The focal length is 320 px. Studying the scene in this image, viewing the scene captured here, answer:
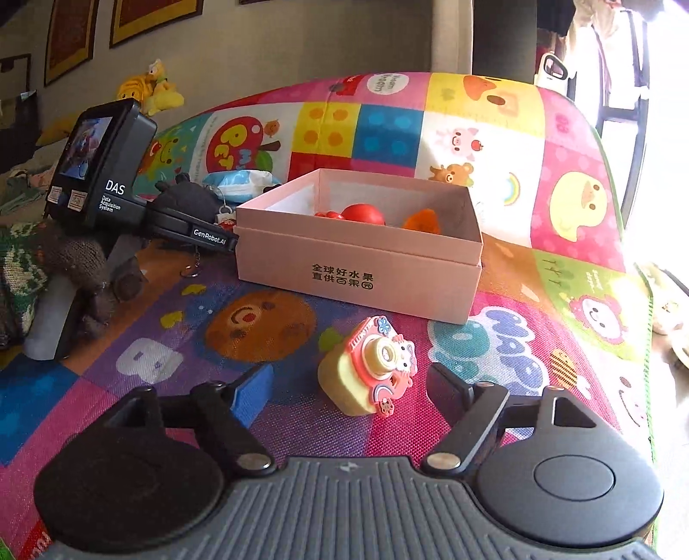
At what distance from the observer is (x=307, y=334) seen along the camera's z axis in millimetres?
224

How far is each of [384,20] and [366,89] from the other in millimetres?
908

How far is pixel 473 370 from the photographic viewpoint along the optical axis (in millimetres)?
193

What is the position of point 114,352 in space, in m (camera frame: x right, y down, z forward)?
(-0.173, 0.045, 0.187)

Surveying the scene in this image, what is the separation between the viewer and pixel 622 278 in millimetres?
386

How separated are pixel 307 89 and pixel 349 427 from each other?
1.787 feet

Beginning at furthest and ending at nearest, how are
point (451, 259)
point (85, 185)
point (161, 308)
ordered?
point (161, 308), point (451, 259), point (85, 185)

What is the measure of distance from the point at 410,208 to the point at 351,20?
3.781ft

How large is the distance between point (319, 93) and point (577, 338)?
52.8 cm

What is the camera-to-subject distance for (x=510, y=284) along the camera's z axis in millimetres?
302

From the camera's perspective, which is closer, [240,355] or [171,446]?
[171,446]

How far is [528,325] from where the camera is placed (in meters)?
0.24

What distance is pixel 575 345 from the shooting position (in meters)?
0.25

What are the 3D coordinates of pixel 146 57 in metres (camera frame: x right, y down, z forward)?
(-1.054, -1.210, 1.076)

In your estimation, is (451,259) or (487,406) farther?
(451,259)

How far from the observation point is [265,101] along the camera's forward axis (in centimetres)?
49.4

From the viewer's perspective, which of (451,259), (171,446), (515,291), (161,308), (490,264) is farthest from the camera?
(490,264)

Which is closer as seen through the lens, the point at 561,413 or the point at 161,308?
the point at 561,413

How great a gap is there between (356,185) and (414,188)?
7.3cm

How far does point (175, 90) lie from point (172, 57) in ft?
0.67

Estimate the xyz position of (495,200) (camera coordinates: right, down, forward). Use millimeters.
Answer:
(226, -140, 447)

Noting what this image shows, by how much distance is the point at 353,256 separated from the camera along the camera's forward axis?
232 mm

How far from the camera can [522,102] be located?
40.3 centimetres
